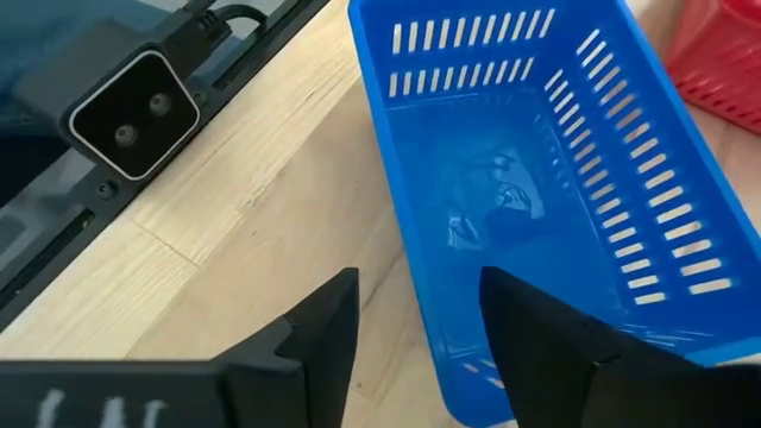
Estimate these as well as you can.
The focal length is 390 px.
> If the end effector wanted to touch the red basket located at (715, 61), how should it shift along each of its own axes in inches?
right by 5.7, up by 2.4, forward by 3.9
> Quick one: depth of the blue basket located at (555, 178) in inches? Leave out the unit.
7.3
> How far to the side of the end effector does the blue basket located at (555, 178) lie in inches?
right by 2.9
